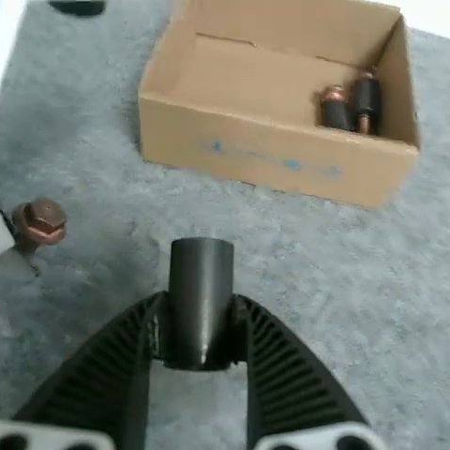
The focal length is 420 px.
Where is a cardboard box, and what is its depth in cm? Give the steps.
Pixel: (267, 159)
Edges: (148, 61), (416, 113)
Span in the image = √((416 − 148)² + (113 − 61)²) = 273 px
Physical span ≈ 15.6 cm
Depth = focal length × physical span ÷ span in the image = 420 × 15.6 ÷ 273 = 24.0 cm
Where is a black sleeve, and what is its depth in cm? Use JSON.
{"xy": [200, 282], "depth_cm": 11.4}
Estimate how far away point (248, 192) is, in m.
0.258
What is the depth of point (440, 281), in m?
0.237
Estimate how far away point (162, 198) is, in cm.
24.8
